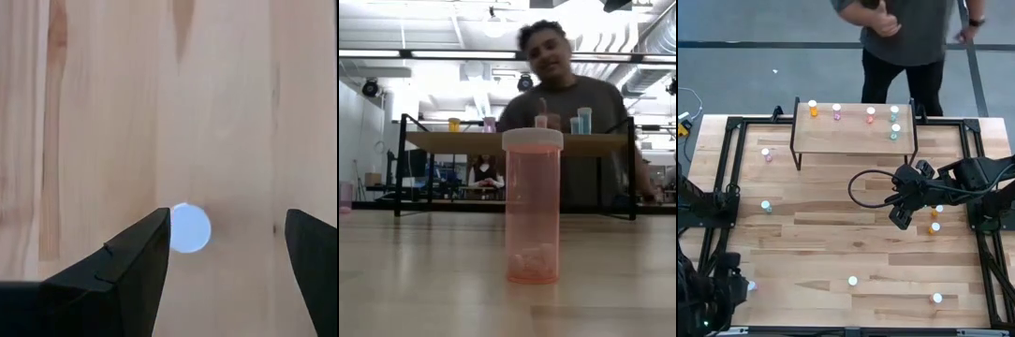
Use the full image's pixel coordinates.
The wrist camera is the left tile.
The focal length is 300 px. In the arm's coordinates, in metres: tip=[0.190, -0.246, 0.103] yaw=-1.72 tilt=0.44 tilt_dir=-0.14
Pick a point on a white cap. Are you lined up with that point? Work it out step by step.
White cap: at (188, 227)
Going straight down, the gripper lands at: (221, 211)
Gap right in the picture ≈ -0.020 m
Gap up in the picture ≈ -0.006 m
Picture right, in the arm's axes = (cos(yaw), sin(yaw)) = (cos(-1.72), sin(-1.72)) = (-0.149, -0.989)
Picture up, in the arm's axes = (-sin(yaw), cos(yaw)) = (0.989, -0.149)
Move = gap right × picture right + gap up × picture up = -0.020 × (-0.149, -0.989) + (-0.006) × (0.989, -0.149) = (-0.003, 0.021) m
Target = tip + move = (0.190, -0.246) + (-0.003, 0.021) = (0.187, -0.225) m
Distance to move = √((-0.003)² + 0.021²) = 0.021 m
Lined up (within 0.02 m)? 0.021 ≥ 0.02, so no
